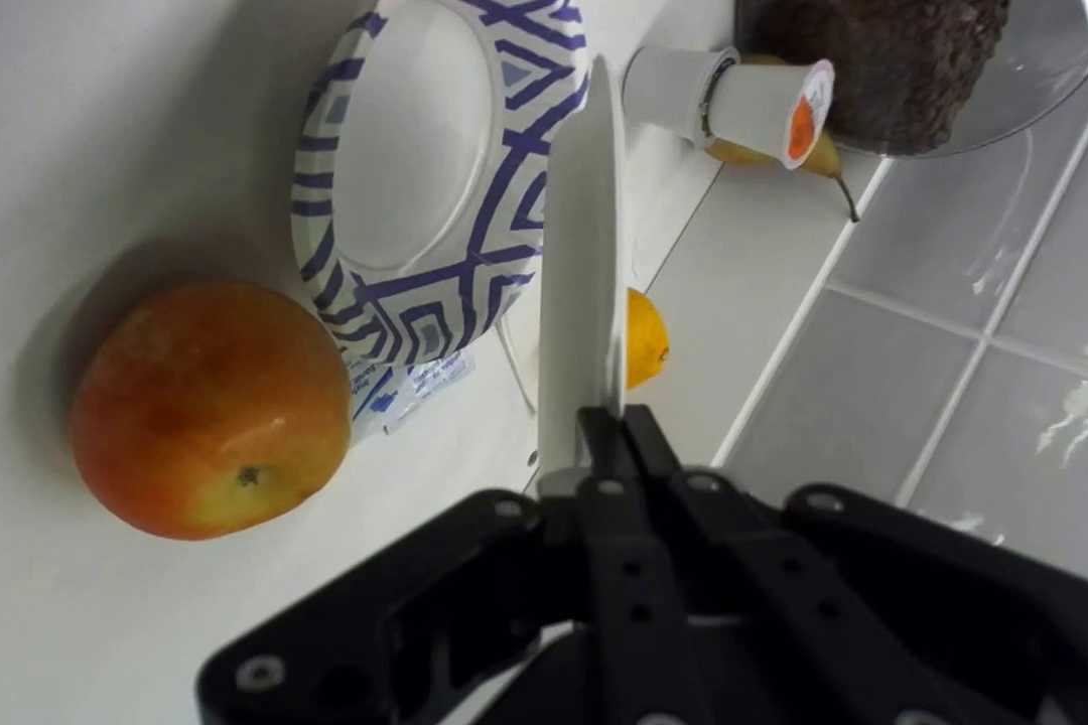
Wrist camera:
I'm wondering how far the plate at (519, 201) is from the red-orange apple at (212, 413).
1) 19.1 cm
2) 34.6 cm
1
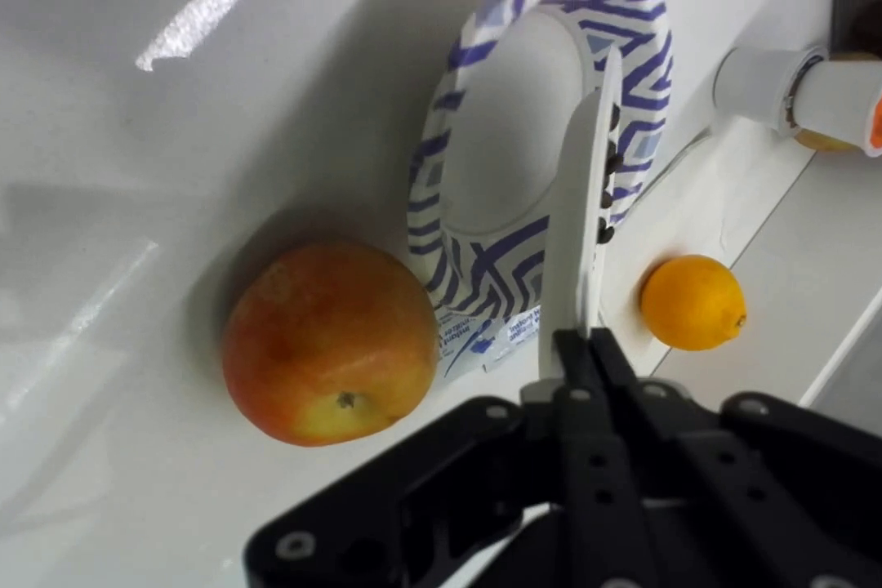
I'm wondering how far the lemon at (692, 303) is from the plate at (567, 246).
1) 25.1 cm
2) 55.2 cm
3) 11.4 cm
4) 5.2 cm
1
